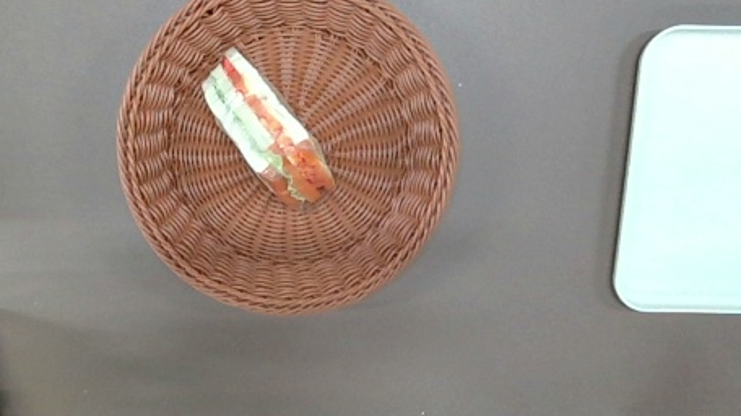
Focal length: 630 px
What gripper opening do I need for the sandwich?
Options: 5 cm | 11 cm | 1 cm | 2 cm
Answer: 5 cm
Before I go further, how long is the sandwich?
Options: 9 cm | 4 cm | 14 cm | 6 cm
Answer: 14 cm
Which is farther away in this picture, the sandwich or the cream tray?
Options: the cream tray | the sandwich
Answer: the cream tray
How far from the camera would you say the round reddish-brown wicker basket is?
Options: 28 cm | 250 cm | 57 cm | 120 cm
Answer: 57 cm
